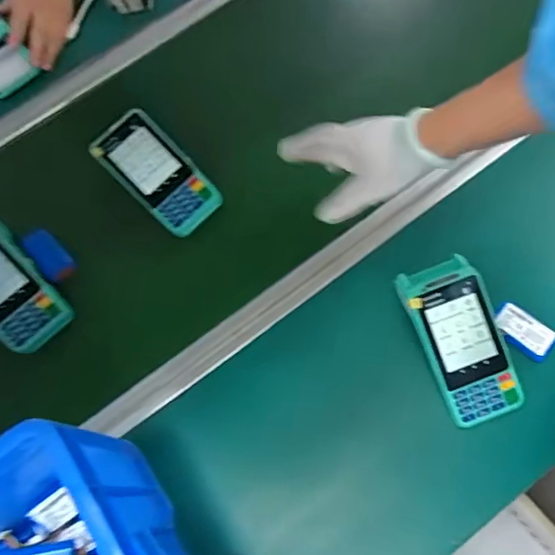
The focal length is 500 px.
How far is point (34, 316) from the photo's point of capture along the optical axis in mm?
628

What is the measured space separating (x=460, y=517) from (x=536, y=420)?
0.418ft

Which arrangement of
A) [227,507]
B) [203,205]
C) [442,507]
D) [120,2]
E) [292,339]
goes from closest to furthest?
[442,507], [227,507], [292,339], [203,205], [120,2]

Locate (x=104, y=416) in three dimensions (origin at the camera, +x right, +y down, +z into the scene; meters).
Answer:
(-0.182, 0.152, 0.567)

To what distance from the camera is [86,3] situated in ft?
2.663

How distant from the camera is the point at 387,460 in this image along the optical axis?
0.494 metres

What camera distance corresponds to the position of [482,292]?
48.0 centimetres

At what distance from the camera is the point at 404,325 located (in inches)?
21.64

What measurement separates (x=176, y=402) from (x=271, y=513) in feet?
0.519

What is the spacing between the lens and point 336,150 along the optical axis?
1.530 feet

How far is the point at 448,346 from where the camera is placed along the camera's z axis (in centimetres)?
48.0

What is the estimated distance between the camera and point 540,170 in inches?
20.73

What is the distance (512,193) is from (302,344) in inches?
11.26

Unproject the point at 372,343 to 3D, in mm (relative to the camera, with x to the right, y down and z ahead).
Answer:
(107, 74, 551)

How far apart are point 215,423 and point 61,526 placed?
6.55 inches

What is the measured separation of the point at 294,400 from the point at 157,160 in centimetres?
33.4

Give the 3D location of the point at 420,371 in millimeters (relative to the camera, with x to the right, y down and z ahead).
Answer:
(158, 104, 531)

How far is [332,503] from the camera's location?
487 mm

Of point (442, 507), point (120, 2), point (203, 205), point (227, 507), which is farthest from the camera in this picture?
point (120, 2)

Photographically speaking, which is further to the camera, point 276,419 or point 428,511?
point 276,419

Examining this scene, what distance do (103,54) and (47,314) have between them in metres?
0.406

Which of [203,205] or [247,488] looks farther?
[203,205]
